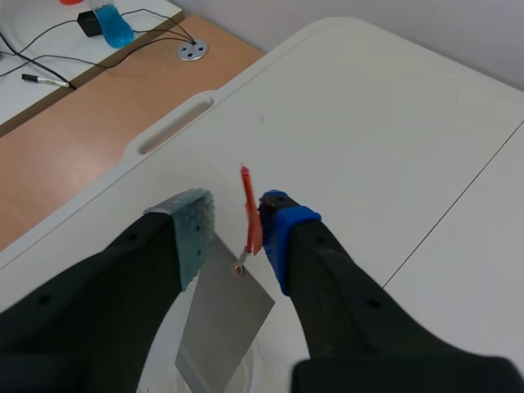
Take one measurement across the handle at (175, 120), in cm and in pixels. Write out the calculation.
Real size ≈ 12.9 cm
Endpoints: (124, 158), (214, 93)
Apparent size = √((214 - 124)² + (158 - 93)²) = 111 px
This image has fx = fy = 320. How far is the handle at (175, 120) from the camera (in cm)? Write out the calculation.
Distance from the camera = focal length · real size / apparent size = 320 · 12.9 / 111 = 37.2 cm
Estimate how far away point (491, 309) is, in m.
0.250
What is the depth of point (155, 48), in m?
0.795
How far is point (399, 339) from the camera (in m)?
0.056
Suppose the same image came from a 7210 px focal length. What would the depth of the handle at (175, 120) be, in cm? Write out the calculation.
Distance from the camera = focal length · real size / apparent size = 7210 · 12.9 / 111 = 837.9 cm
